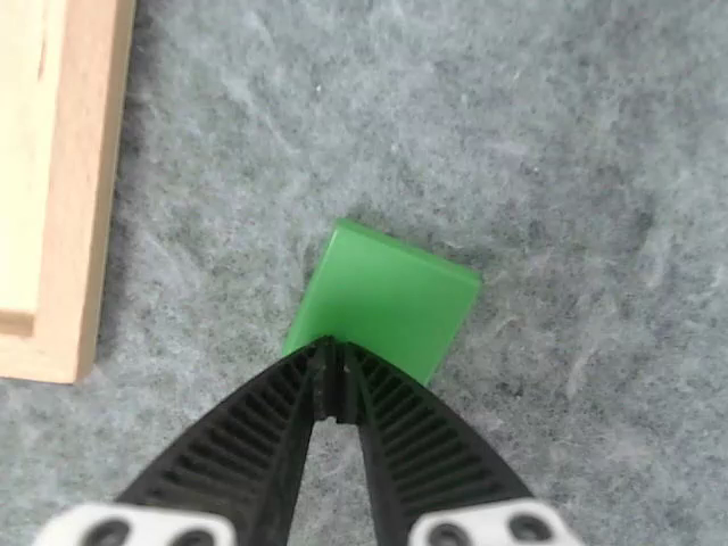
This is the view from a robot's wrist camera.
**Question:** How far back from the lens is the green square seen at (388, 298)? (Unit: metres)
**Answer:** 0.118

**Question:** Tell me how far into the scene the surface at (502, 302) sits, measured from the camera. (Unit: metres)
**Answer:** 0.127

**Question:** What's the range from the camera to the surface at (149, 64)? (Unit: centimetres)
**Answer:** 11.1

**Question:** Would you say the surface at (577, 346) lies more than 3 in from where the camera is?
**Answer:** yes

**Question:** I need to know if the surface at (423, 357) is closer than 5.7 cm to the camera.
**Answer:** no

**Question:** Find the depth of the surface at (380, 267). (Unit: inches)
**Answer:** 4.6

